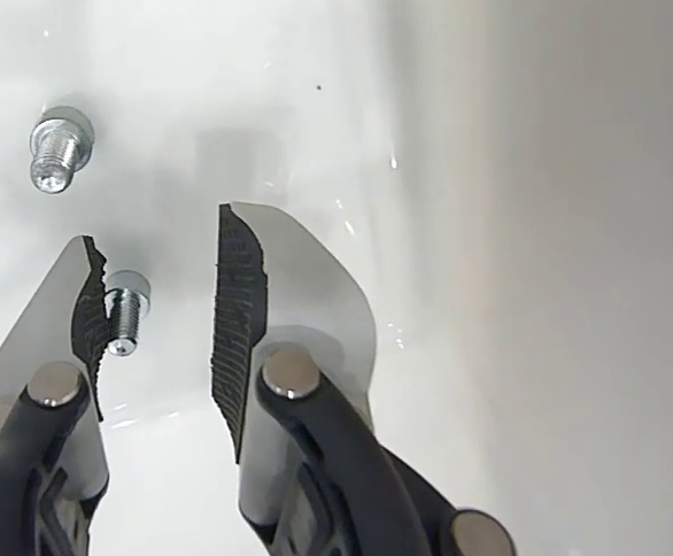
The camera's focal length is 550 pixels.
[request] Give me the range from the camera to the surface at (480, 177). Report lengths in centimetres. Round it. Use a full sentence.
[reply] In camera coordinates, the surface at (480, 177) has a depth of 14 centimetres.
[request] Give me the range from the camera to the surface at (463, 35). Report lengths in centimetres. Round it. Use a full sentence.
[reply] In camera coordinates, the surface at (463, 35) has a depth of 11 centimetres.
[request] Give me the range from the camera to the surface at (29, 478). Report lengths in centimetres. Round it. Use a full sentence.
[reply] In camera coordinates, the surface at (29, 478) has a depth of 7 centimetres.
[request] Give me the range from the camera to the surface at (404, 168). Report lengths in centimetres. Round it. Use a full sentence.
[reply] In camera coordinates, the surface at (404, 168) has a depth of 14 centimetres.
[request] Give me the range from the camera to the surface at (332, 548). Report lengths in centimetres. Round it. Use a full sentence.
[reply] In camera coordinates, the surface at (332, 548) has a depth of 7 centimetres.
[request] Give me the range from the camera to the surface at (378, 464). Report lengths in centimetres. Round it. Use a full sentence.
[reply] In camera coordinates, the surface at (378, 464) has a depth of 8 centimetres.
